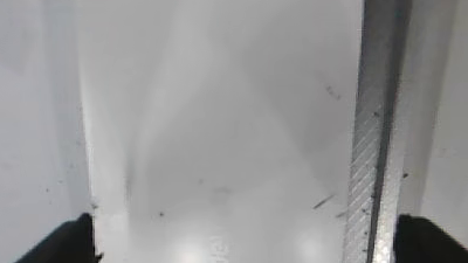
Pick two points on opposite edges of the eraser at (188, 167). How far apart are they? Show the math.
Physical size ≈ 5.9 cm
Edges: (90, 167), (348, 167)
Apparent size = 348 - 90 = 258 px
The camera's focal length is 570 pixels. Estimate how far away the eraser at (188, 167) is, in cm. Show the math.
Depth = focal length × physical size / apparent size = 570 × 5.9 / 258 = 13.0 cm
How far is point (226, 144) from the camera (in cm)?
12.8
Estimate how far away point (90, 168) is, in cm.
13.3
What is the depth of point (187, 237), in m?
0.139
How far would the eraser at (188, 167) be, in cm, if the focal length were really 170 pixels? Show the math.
Depth = focal length × physical size / apparent size = 170 × 5.9 / 258 = 3.9 cm
